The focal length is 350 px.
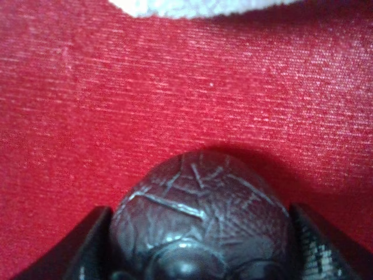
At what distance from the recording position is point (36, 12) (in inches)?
4.47

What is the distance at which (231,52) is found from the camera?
0.376 ft

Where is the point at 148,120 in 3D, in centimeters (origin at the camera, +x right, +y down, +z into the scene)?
(-1.4, -0.7, 12.6)

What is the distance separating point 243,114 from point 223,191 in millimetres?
43

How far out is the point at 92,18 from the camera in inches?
4.45

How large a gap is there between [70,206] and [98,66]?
0.06 metres

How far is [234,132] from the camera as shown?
12.6cm

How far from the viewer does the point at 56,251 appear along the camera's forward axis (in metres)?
0.08

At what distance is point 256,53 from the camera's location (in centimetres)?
11.4

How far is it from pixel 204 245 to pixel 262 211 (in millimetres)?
18

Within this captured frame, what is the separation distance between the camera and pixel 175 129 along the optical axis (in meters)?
0.13

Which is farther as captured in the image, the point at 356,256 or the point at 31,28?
the point at 31,28

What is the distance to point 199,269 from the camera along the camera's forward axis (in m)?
0.08

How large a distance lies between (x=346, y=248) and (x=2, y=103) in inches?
4.66

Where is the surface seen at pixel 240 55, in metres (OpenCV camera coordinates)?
(0.017, -0.027, 0.115)

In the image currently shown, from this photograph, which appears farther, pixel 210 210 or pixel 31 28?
pixel 31 28

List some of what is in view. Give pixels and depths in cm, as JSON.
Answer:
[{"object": "ball", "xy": [201, 221], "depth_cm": 8.2}]

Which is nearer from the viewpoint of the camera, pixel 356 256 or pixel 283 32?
pixel 356 256
